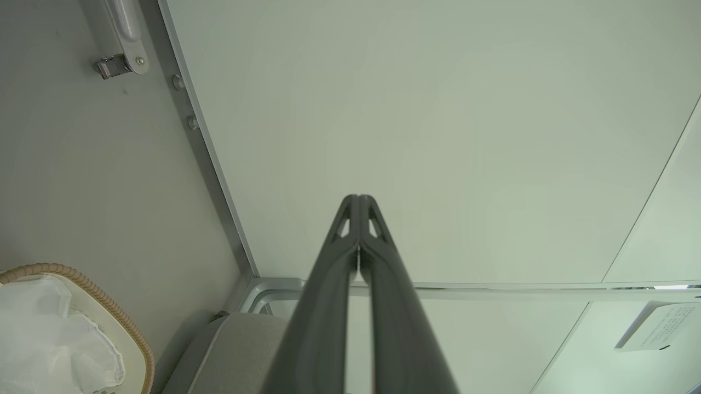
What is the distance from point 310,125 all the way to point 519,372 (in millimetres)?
1213

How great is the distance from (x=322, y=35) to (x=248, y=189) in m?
0.410

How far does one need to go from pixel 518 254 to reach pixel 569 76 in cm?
45.4

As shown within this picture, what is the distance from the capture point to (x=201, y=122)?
608 millimetres

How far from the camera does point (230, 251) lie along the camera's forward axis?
0.830 m

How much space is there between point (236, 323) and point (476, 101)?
713 mm

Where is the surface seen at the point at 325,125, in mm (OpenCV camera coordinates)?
(-54, -139, 587)

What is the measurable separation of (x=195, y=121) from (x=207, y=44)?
0.711 feet

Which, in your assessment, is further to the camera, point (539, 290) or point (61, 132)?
point (539, 290)

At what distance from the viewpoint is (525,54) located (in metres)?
0.462

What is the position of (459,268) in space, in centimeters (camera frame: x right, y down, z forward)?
(31.6, 23.3, 78.1)

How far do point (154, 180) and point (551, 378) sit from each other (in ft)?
4.983

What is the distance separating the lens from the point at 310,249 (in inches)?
31.22

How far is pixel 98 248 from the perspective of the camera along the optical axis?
0.435 meters

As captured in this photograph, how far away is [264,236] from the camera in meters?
0.782

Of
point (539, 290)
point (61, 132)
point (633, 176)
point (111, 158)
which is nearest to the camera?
point (61, 132)

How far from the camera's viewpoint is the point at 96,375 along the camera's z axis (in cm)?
35.1

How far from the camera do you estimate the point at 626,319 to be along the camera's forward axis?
0.807m

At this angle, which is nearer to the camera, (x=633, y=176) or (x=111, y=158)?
(x=111, y=158)

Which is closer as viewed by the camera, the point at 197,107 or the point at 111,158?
the point at 111,158

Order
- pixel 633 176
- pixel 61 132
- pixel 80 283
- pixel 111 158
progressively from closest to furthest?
pixel 80 283 < pixel 61 132 < pixel 111 158 < pixel 633 176

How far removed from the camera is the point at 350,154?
0.619 meters

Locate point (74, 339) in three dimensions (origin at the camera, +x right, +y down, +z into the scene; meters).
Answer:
(-0.368, 0.200, 0.334)
